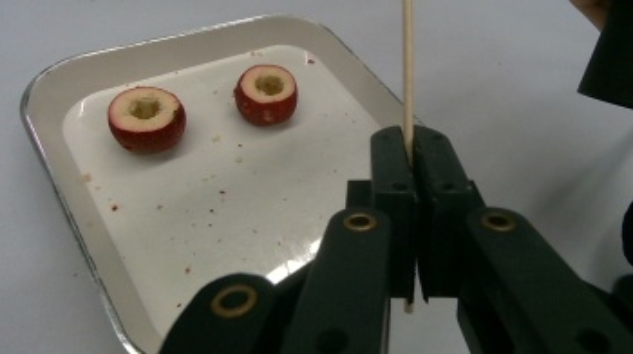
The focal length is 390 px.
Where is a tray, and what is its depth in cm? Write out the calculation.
Location: (196, 214)
Edge pixels: (70, 223), (383, 85)
Span in pixels = sqrt((383 - 70)**2 + (223 - 85)**2) = 342 px
Actual span ~ 15.0 cm
Depth = focal length * actual span / span in pixels = 390 * 15.0 / 342 = 17.1 cm
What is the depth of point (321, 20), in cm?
27.3
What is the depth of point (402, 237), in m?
0.07
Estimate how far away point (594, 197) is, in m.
0.23
